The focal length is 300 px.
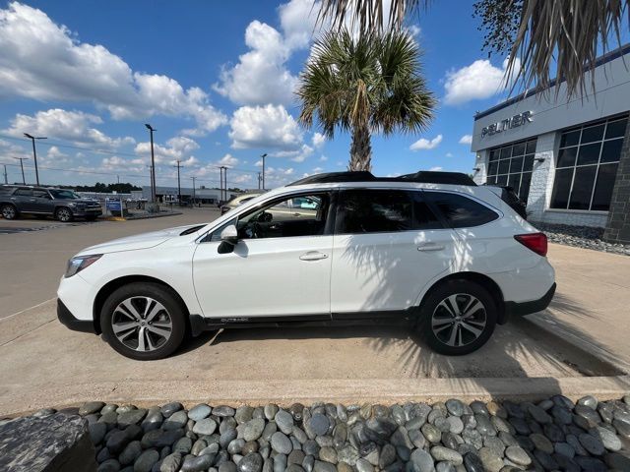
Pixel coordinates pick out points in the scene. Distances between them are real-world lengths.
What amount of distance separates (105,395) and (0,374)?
1.22 meters

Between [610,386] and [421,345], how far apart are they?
1.45m

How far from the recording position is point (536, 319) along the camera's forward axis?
356 centimetres

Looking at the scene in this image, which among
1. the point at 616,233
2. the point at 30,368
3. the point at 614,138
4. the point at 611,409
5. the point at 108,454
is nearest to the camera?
the point at 108,454

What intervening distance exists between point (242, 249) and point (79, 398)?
5.41 ft

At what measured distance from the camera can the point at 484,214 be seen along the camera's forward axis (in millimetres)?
2971

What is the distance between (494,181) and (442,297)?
64.2 feet

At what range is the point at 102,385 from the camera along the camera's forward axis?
235 centimetres

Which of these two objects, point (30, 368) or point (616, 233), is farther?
point (616, 233)

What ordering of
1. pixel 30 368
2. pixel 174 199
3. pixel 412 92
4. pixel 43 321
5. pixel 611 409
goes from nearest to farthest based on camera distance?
pixel 611 409
pixel 30 368
pixel 43 321
pixel 412 92
pixel 174 199

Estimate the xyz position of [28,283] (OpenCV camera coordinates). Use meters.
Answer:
(-4.94, 0.82, 5.12)

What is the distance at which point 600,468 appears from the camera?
1.79 metres

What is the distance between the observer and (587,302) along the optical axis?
427 centimetres

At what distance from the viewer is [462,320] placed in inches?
113

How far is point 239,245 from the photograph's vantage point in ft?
8.99

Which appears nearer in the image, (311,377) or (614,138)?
(311,377)

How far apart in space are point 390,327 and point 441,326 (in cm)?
76

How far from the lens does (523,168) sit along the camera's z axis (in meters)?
16.4

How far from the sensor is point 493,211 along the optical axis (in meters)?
2.98

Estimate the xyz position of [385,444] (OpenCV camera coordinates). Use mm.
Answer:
(463, 1375, 1953)

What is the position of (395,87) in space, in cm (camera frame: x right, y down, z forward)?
(180, -334, 666)

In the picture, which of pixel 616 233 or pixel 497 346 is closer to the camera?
pixel 497 346

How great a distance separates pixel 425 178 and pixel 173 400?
10.2ft
